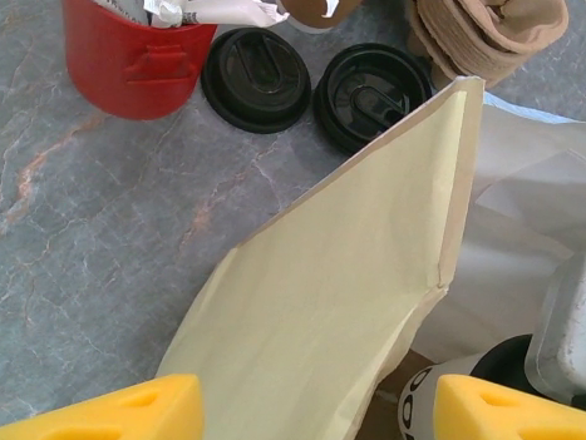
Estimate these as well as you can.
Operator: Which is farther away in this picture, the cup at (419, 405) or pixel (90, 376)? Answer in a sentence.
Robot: Ranking the cup at (419, 405) and pixel (90, 376) by depth, the farther comes out as pixel (90, 376).
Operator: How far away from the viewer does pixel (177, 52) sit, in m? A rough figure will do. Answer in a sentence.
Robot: The estimated depth of pixel (177, 52) from the camera is 0.27 m.
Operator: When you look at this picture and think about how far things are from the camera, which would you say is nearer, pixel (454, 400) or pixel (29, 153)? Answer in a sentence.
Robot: Of pixel (29, 153) and pixel (454, 400), the one nearer the lens is pixel (454, 400).
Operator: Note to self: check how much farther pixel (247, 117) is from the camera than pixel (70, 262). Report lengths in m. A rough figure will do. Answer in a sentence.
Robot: From the viewpoint, pixel (247, 117) is farther than pixel (70, 262) by approximately 0.06 m.
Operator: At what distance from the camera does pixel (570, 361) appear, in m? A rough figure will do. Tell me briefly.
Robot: By my estimate, pixel (570, 361) is 0.11 m from the camera.
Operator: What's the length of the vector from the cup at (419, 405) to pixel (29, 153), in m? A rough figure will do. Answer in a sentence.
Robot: Taking depth into account, the cup at (419, 405) and pixel (29, 153) are 0.29 m apart.
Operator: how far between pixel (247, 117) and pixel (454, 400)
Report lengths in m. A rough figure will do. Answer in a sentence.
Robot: Taking depth into account, pixel (247, 117) and pixel (454, 400) are 0.32 m apart.
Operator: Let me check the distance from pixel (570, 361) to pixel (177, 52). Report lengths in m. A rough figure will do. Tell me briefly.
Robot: Going straight from pixel (570, 361) to pixel (177, 52) covers 0.24 m.
